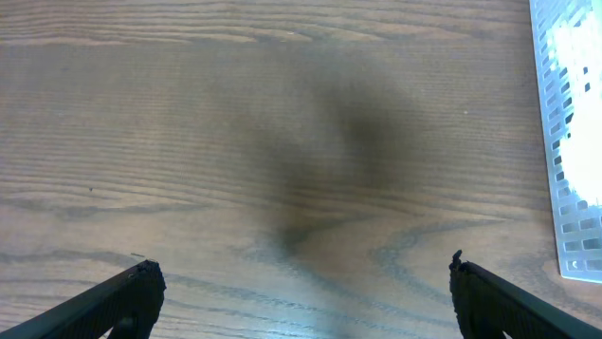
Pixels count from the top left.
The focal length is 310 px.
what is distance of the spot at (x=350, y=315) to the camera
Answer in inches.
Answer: 9.6 in
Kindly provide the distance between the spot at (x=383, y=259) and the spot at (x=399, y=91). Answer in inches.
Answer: 6.2 in
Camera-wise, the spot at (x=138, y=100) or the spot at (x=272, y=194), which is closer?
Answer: the spot at (x=272, y=194)
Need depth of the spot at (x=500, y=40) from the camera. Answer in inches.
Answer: 11.9 in
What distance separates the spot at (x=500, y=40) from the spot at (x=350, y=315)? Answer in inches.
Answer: 11.7 in
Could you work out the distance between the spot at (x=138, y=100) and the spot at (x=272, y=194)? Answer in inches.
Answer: 7.2 in
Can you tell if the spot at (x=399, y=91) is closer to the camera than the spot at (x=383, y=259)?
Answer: no
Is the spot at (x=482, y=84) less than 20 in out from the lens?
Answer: yes
